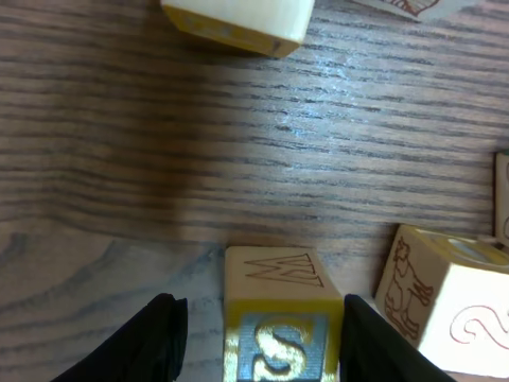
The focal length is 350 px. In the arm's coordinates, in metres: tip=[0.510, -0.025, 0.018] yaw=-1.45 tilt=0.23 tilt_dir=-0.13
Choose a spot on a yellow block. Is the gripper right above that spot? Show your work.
Yellow block: at (275, 278)
Spot straight below the gripper: (246, 313)
Offset right in the picture ≈ 0.008 m
Offset up in the picture ≈ 0.010 m
Picture right, in the arm's axes = (cos(yaw), sin(yaw)) = (cos(-1.45), sin(-1.45)) = (0.121, -0.993)
Picture up, in the arm's axes = (-sin(yaw), cos(yaw)) = (0.993, 0.121)
Move = offset right × picture right + offset up × picture up = 0.008 × (0.121, -0.993) + 0.010 × (0.993, 0.121) = (0.011, -0.007) m
Target = tip + move = (0.510, -0.025) + (0.011, -0.007) = (0.521, -0.032) m
Length of the move = √(0.011² + (-0.007)²) = 0.013 m
Lined up (within 0.02 m)? 0.013 < 0.02, so yes
